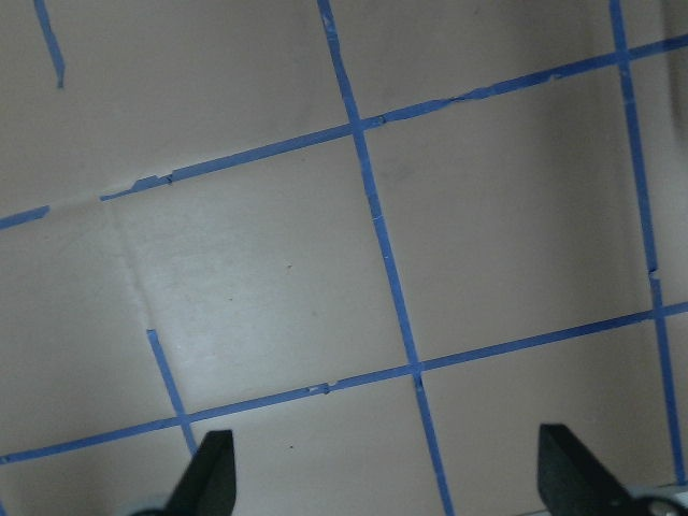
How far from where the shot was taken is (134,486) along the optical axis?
53.8cm

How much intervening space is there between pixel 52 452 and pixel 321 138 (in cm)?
43.7

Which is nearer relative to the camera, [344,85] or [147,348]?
[344,85]

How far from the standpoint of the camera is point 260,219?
47.1cm

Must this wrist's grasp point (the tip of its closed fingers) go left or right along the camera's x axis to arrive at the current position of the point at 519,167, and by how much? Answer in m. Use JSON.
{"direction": "right", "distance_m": 0.145}

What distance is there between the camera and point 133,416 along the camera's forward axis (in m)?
0.52

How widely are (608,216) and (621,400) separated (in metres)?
0.19

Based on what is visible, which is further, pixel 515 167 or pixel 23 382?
pixel 23 382

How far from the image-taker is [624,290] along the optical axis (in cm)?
47.4

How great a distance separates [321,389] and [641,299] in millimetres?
321

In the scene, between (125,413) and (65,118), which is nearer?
(65,118)

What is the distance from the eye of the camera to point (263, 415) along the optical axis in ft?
1.69

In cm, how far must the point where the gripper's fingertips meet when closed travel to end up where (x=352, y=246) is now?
32.1

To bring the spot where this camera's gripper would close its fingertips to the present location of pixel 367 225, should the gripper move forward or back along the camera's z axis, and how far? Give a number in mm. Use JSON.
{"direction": "forward", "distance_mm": 309}

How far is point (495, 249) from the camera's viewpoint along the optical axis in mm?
470

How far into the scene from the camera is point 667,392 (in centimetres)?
49.5

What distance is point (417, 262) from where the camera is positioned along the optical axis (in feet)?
1.56

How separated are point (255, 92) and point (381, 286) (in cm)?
21.2

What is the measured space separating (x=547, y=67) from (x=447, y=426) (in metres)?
0.35

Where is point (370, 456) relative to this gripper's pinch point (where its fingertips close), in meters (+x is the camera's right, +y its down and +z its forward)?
(0.013, 0.149, 0.361)

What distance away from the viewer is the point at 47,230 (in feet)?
1.57

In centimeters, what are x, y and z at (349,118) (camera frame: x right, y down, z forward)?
(0.3, -12.5, 44.9)

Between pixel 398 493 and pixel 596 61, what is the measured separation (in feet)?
1.51

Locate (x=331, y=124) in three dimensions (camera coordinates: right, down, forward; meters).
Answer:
(-0.013, -0.121, 0.450)

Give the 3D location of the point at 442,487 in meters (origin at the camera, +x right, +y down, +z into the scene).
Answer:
(0.101, 0.242, 0.526)
